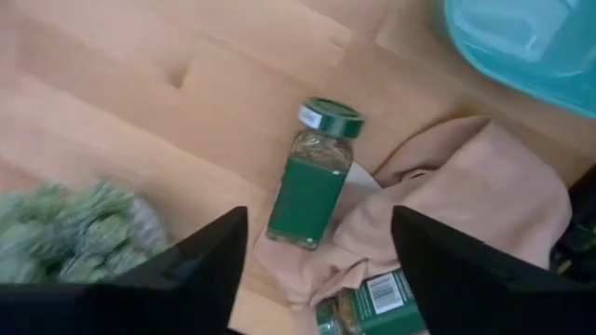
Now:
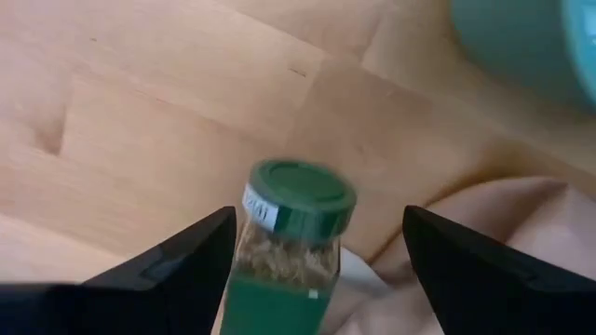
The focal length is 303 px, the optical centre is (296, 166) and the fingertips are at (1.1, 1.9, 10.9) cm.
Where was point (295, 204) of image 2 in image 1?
[331, 114]
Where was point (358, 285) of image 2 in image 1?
[363, 188]
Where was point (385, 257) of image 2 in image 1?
[382, 171]
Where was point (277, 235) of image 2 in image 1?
[320, 131]
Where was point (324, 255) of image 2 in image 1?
[345, 151]
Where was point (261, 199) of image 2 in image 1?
[311, 111]
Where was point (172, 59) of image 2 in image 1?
[261, 32]
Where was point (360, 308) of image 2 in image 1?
[363, 199]
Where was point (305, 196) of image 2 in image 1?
[337, 112]
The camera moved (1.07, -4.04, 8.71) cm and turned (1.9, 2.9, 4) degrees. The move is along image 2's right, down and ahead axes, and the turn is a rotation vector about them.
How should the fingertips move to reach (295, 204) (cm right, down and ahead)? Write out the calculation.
Same point in image 1: (331, 114)
Lens distortion: small
Corrected for the turn = (331, 114) rotated by (-1.9, -2.9, -4) degrees = (312, 123)
Disparity in y = 123 - 204 = -81 px
Pixels from centre = 123 - 166 = -43 px
Depth = (focal length * move down - pixels from centre * move ahead) / disparity = (303 * (-4.04) - (-43) * 8.71) / (-81) = (-1224.12 - (-374.53)) / (-81) = -849.59 / (-81) = 10.5 cm
Right of the camera = (x - centre x) * depth / focal length = (295 - 296) * 10.5 / 303 = 0.0 cm
Down from the camera = (y - centre y) * depth / focal length = (204 - 166) * 10.5 / 303 = 1.3 cm
Offset = (right, down, depth) - fingertips = (0.0, 1.3, 10.5) - (1.1, 1.9, 10.9) = (-1.1, -0.6, -0.4) cm
If I closed now, would that point be between the fingertips? yes
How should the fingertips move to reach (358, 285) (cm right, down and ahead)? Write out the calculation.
Same point in image 1: (363, 188)
Lens distortion: small
Corrected for the turn = (363, 188) rotated by (-1.9, -2.9, -4) degrees = (349, 194)
Disparity in y = 194 - 285 = -91 px
Pixels from centre = 194 - 166 = 28 px
Depth = (focal length * move down - pixels from centre * move ahead) / disparity = (303 * (-4.04) - 28 * 8.71) / (-91) = (-1224.12 - 243.88) / (-91) = -1468 / (-91) = 16.1 cm
Right of the camera = (x - centre x) * depth / focal length = (358 - 296) * 16.1 / 303 = 3.3 cm
Down from the camera = (y - centre y) * depth / focal length = (285 - 166) * 16.1 / 303 = 6.3 cm
Offset = (right, down, depth) - fingertips = (3.3, 6.3, 16.1) - (1.1, 1.9, 10.9) = (2.2, 4.4, 5.2) cm
If I closed now, would that point be between the fingertips? no
